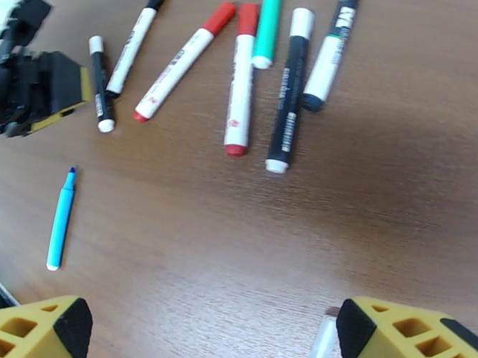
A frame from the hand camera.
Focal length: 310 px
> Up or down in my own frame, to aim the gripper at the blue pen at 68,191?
down
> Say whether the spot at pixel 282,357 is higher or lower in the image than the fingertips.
lower
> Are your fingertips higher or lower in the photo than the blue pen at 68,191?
lower
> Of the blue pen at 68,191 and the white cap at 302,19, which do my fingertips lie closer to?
the white cap
